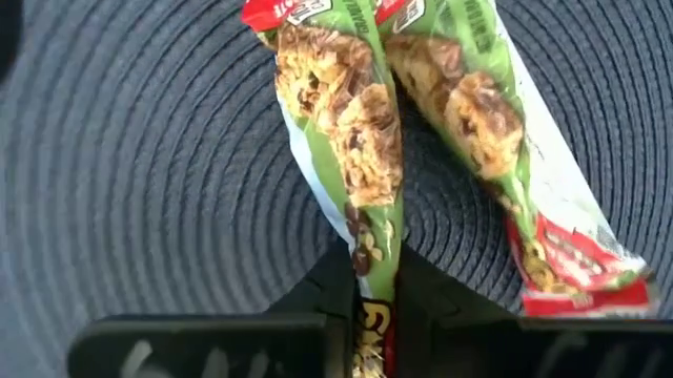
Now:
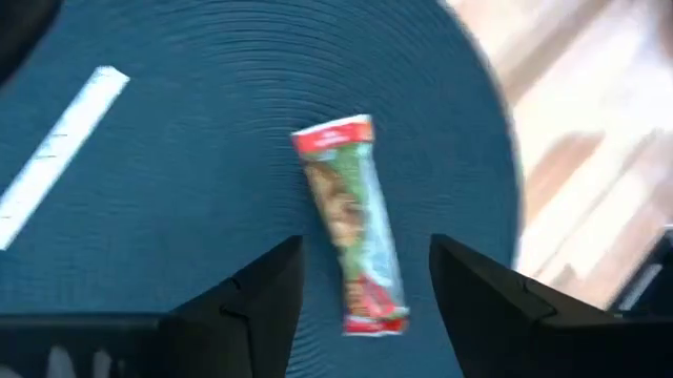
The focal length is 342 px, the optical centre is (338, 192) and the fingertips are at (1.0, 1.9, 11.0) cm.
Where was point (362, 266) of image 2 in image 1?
[535, 204]
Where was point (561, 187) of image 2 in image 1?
out of view
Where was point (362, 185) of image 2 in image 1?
[497, 48]
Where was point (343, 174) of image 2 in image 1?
[455, 37]
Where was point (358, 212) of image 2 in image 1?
[503, 104]
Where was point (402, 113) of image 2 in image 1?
out of view
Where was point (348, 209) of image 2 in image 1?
[485, 103]
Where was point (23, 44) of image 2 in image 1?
out of view
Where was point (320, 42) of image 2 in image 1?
out of view
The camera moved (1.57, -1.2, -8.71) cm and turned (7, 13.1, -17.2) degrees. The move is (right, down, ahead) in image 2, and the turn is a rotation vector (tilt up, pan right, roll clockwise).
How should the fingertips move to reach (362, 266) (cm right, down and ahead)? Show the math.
In image 1: (535, 204)
Lens distortion: small
With the camera's turn undone = (535, 204) rotated by (-7, -13.1, 17.2) degrees = (428, 285)
Disparity in x = 428 - 362 = 66 px
Pixels from centre = 428 - 338 = 90 px
Depth = (focal length * move right - pixels from centre * move ahead) / disparity = (342 * 1.57 - 90 * (-8.71)) / 66 = (536.94 - (-783.9)) / 66 = 1320.84 / 66 = 20.0 cm
Right of the camera = (x - centre x) * depth / focal length = (362 - 338) * 20.0 / 342 = 1.4 cm
Down from the camera = (y - centre y) * depth / focal length = (266 - 192) * 20.0 / 342 = 4.3 cm
Offset = (right, down, depth) - fingertips = (1.4, 4.3, 20.0) - (1.0, 1.9, 11.0) = (0.4, 2.4, 9.0) cm
If I closed now, would that point be between the fingertips? no
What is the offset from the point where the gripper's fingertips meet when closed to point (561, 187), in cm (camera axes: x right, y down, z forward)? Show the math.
In image 1: out of view, so can't triangulate
Estimated depth ≈ 27.8 cm
Right of the camera ≈ 18.3 cm
Down from the camera ≈ -0.4 cm
Offset = (right, down, depth) - fingertips = (18.3, -0.4, 27.8) - (1.0, 1.9, 11.0) = (17.3, -2.3, 16.8) cm
If I closed now, would that point be between the fingertips? no
